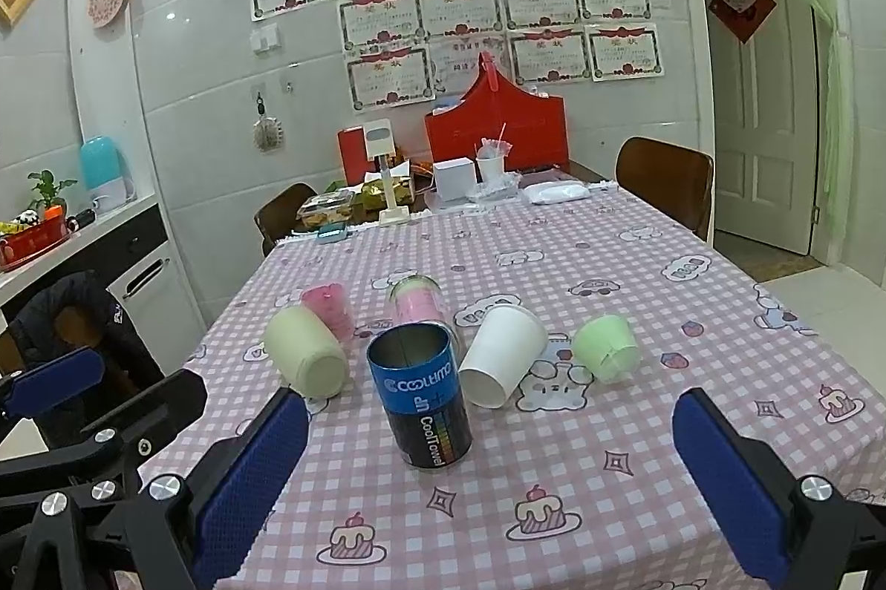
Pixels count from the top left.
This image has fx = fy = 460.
> Between saying the small green cup seen at (x=603, y=345) is on the photo's right and saying it is on the photo's left, which is the mistake, the first or the second?
The second.
> If the small green cup seen at (x=603, y=345) were pushed sideways until it fit snugly against the small pink cup seen at (x=327, y=301), which way would it travel in the photo, right or left?
Left.
